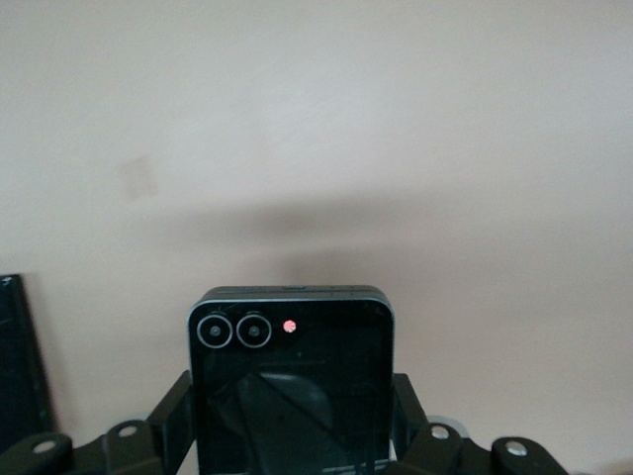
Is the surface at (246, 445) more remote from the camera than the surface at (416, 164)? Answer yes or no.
no
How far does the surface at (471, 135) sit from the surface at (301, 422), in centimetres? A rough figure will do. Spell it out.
twenty-five centimetres
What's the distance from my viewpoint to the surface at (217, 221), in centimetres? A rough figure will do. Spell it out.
thirty centimetres
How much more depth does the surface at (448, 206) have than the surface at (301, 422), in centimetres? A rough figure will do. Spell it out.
eighteen centimetres
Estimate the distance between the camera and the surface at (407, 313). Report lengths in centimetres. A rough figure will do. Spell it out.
thirty-three centimetres
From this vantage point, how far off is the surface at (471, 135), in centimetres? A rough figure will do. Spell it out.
thirty centimetres
